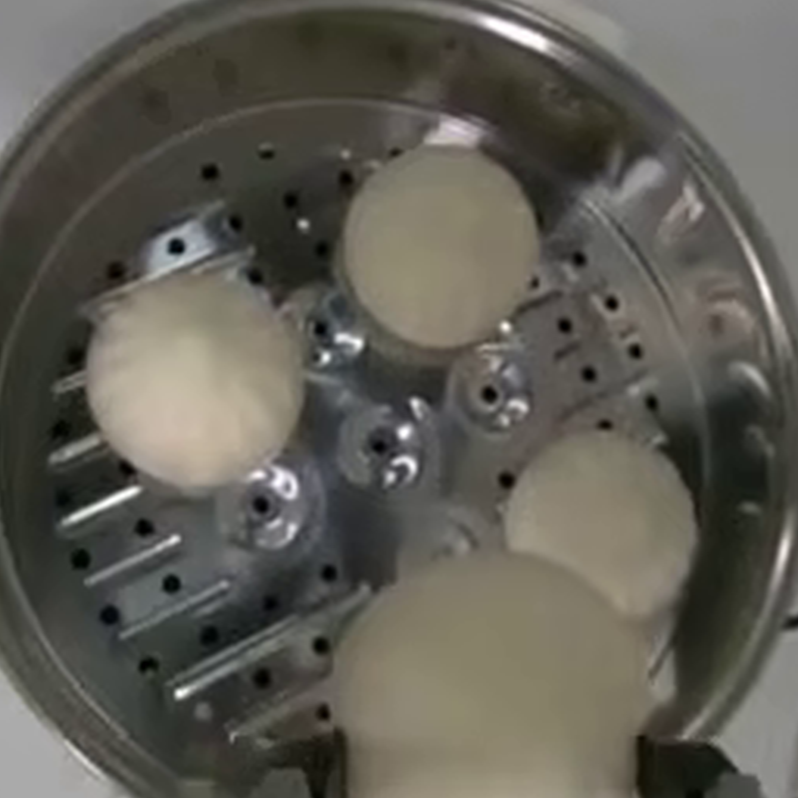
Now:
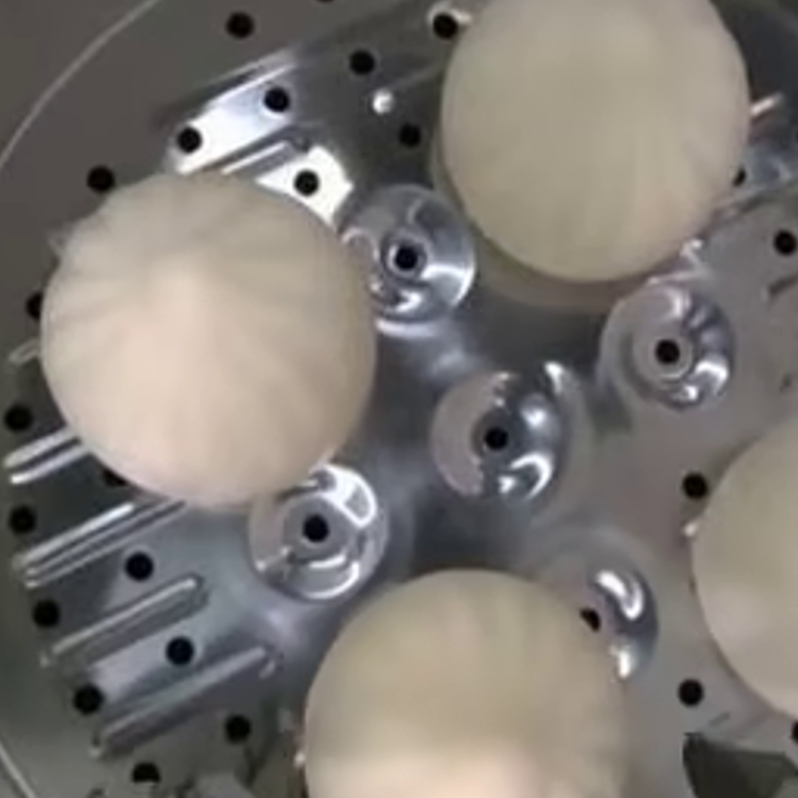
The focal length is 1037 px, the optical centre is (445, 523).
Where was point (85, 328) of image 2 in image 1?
[124, 376]
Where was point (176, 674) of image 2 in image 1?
[168, 600]
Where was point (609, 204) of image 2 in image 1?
[451, 300]
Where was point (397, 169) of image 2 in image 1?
[314, 271]
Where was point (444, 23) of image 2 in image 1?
[344, 176]
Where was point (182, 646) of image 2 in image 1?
[173, 581]
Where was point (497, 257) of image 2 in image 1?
[380, 332]
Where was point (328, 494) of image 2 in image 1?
[270, 482]
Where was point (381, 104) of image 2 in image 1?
[303, 227]
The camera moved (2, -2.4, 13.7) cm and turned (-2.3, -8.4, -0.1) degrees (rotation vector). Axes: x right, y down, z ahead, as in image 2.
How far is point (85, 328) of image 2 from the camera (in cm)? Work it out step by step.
Same point in image 1: (124, 376)
Lens distortion: small
Without the rotation = (124, 376) rotated by (2.3, 8.4, 0.1) degrees = (283, 338)
Disparity in x = 283 − 85 = 198 px
Pixels from centre = 283 − 445 = -162 px
Depth = (focal length × move right − pixels from centre × move ahead) / disparity = (1037 × 2 − (-162) × 13.7) / 198 = (2074 − (-2219.4)) / 198 = 4293.4 / 198 = 21.7 cm
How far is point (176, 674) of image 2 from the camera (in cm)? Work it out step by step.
Same point in image 1: (168, 600)
Lens distortion: small
Without the rotation = (168, 600) rotated by (2.3, 8.4, 0.1) degrees = (326, 556)
Disparity in x = 326 − 176 = 150 px
Pixels from centre = 326 − 445 = -119 px
Depth = (focal length × move right − pixels from centre × move ahead) / disparity = (1037 × 2 − (-119) × 13.7) / 150 = (2074 − (-1630.3)) / 150 = 3704.3 / 150 = 24.7 cm
